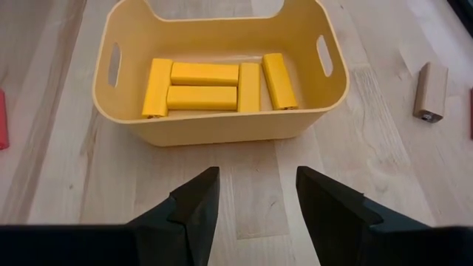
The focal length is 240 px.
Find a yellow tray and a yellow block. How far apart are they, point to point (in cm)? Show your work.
Yellow tray: at (225, 41), depth ≈ 27.7 cm
Yellow block: at (283, 99), depth ≈ 25.3 cm
Offset in the image plane ≈ 9.5 cm
Depth offset = 27.7 − 25.3 = 2.4 cm
Total distance = √(offset in the image plane² + depth offset²) = √(9.5² + 2.4²) = 9.8 cm
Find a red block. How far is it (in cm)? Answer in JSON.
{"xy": [4, 132], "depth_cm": 23.7}
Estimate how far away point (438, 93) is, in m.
0.27
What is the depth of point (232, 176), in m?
0.23
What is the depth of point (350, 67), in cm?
29.7
